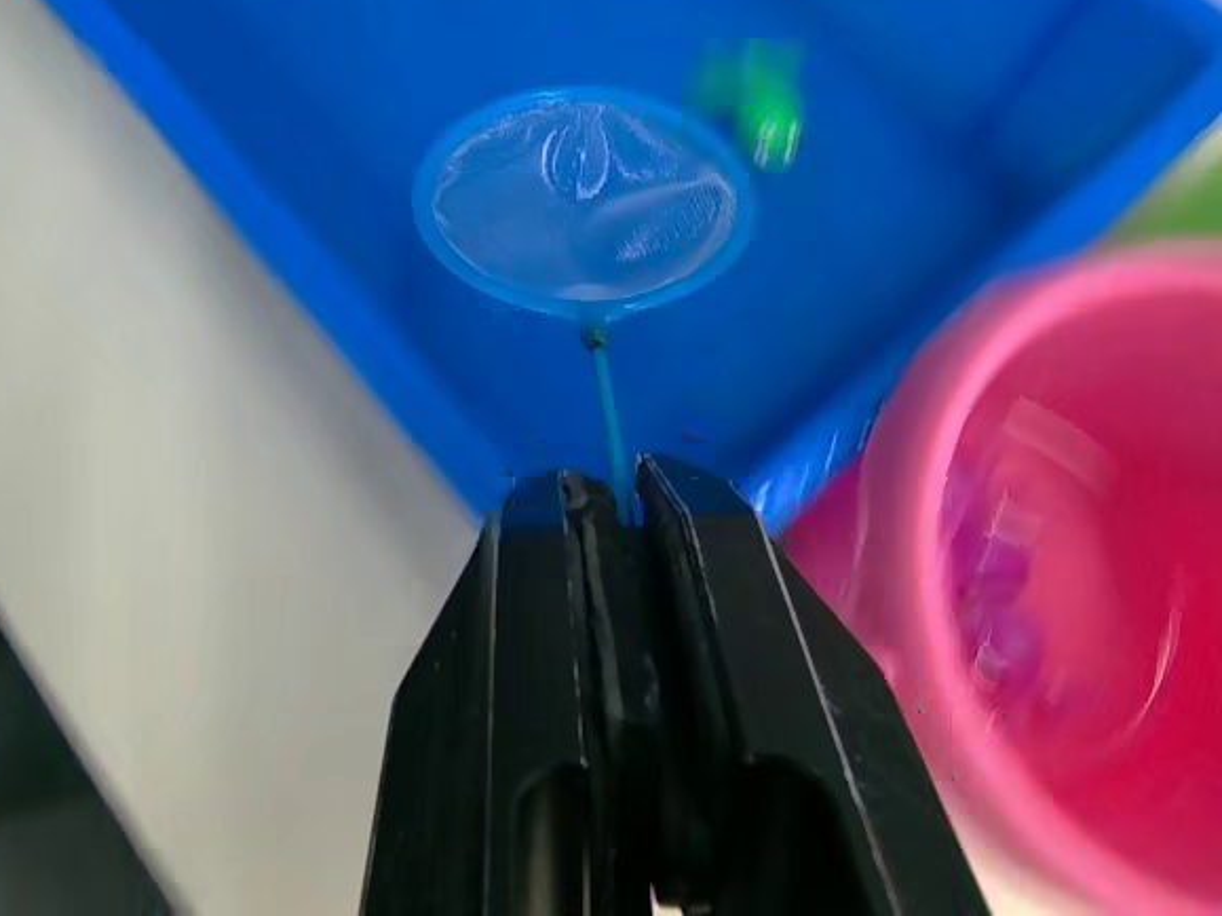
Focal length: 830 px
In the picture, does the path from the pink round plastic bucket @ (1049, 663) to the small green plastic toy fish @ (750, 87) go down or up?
up

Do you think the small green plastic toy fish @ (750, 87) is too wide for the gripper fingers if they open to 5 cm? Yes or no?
no

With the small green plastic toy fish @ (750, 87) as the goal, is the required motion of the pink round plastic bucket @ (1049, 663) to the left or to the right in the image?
left

